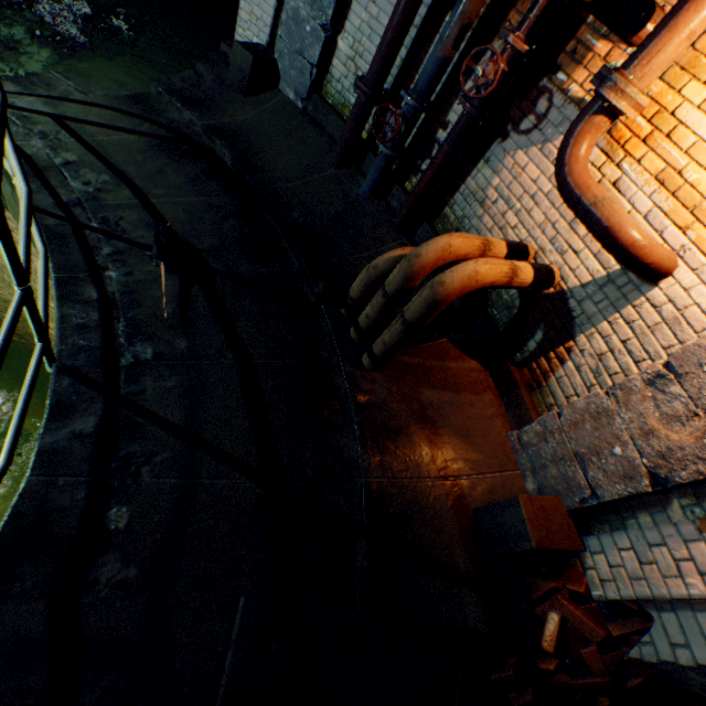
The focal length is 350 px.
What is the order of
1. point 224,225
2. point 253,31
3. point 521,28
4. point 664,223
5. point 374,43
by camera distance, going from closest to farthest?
point 664,223 < point 521,28 < point 224,225 < point 374,43 < point 253,31

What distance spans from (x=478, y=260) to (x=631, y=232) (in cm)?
92

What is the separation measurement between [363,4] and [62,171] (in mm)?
3552

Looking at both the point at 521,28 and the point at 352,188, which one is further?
the point at 352,188

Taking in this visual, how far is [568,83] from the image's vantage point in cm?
278

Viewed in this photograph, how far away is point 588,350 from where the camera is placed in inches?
107

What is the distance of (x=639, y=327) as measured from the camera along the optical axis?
243 cm

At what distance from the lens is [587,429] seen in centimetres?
246

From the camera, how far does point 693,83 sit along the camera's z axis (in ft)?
7.25

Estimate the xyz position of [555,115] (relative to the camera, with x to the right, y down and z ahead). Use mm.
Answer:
(1655, -1944, 2887)

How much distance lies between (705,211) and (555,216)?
96cm

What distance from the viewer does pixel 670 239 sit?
2.31m

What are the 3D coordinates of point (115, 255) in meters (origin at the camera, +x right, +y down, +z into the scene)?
(-1.91, -0.78, 2.84)

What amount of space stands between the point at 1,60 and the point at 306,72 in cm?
326

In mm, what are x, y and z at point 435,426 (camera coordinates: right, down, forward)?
(719, 642, 3090)

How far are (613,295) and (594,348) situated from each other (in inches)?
16.0

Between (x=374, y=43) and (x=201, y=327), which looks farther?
(x=374, y=43)

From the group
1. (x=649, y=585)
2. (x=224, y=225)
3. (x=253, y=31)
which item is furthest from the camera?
(x=253, y=31)

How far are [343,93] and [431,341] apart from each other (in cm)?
339

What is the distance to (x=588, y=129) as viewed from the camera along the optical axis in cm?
236

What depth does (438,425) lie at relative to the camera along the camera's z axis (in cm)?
310

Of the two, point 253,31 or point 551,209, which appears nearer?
point 551,209

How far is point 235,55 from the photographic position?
4.38 m
